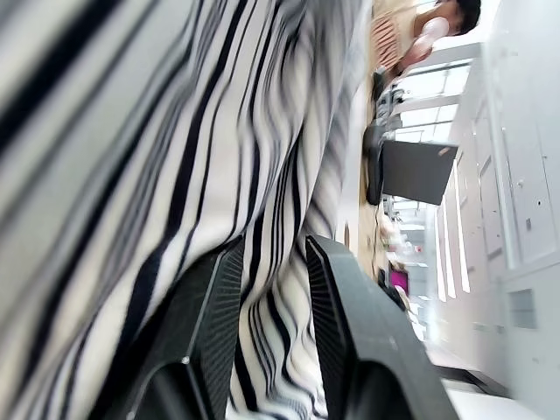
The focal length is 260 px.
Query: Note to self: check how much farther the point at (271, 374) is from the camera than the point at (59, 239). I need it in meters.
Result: 0.052m more distance.
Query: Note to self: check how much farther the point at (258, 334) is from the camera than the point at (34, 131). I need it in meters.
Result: 0.052m more distance.
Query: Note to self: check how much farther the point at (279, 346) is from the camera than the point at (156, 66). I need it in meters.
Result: 0.046m more distance.
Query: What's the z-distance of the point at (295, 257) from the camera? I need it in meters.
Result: Estimated at 0.117m.
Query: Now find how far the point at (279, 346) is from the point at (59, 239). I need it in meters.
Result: roughly 0.093m
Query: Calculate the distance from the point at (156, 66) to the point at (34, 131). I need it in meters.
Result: My estimate is 0.035m.
